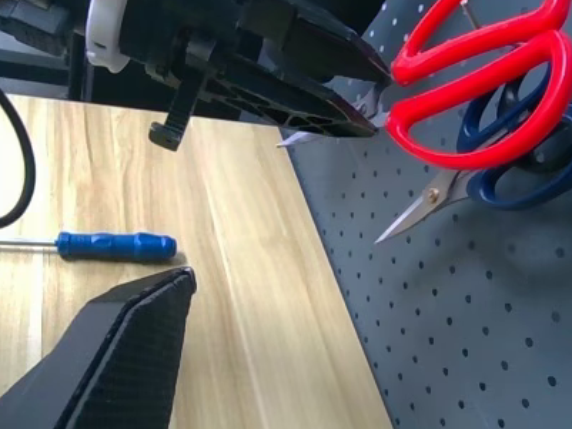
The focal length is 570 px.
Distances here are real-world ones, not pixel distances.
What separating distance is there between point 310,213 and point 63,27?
350mm

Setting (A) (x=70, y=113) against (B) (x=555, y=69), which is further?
(A) (x=70, y=113)

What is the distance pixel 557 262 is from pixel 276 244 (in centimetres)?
27.6

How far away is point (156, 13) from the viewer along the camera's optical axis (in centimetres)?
22.1

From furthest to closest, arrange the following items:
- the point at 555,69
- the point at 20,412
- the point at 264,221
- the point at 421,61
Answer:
the point at 264,221 > the point at 421,61 > the point at 555,69 > the point at 20,412

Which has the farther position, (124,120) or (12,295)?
(124,120)

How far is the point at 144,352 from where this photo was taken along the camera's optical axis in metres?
0.082

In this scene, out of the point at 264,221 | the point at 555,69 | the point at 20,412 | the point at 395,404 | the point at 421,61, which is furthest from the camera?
the point at 264,221

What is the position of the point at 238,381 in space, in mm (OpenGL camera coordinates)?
(-32, -117, -394)

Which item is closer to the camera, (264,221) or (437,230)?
(437,230)

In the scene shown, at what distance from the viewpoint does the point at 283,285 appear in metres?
0.472

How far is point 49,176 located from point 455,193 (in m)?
0.338

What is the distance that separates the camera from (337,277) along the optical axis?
495 millimetres

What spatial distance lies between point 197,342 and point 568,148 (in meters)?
0.278

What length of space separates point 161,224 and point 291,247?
4.51 inches

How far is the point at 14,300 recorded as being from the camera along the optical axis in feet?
1.282

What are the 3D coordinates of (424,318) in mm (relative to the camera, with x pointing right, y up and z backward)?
(95, -72, -376)

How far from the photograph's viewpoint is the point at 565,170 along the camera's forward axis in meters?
0.250

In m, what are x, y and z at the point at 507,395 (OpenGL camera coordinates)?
(0.126, -0.103, -0.304)

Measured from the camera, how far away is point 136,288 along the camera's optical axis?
0.090 meters

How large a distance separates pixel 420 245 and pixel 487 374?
10.2 cm

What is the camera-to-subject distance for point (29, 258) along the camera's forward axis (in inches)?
16.49

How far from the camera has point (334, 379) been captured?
0.417 metres
